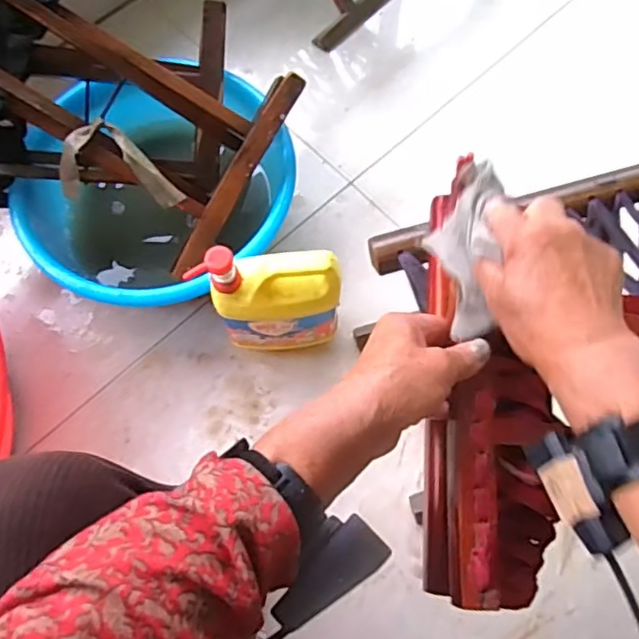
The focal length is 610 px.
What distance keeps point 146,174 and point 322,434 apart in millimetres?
505

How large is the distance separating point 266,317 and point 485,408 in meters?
0.336

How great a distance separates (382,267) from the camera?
565mm

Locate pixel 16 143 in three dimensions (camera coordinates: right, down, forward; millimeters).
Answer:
(-413, -241, 800)

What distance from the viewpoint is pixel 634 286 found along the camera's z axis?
0.563 meters

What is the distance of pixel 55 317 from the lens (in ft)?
2.977

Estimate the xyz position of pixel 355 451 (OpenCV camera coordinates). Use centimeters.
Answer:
(2.1, 7.7, 36.8)

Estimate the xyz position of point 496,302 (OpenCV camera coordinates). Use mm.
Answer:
(118, -12, 410)

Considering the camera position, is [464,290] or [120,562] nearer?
[120,562]

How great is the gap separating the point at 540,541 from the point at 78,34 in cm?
71.8

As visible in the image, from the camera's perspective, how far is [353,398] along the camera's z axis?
36.9 cm

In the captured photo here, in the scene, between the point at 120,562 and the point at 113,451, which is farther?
the point at 113,451

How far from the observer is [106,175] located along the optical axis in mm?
809

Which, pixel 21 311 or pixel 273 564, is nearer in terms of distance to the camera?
pixel 273 564

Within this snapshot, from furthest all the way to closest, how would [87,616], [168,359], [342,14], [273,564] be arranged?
[342,14] > [168,359] > [273,564] > [87,616]

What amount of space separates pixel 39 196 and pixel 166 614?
2.361 feet

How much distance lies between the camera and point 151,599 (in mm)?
296

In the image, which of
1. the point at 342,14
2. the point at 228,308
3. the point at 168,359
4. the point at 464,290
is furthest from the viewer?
the point at 342,14

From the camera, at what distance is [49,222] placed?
88.0 cm

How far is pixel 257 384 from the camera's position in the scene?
0.856m

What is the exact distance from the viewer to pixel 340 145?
40.50 inches

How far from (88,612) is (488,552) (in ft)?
0.799

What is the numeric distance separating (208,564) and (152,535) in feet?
0.107
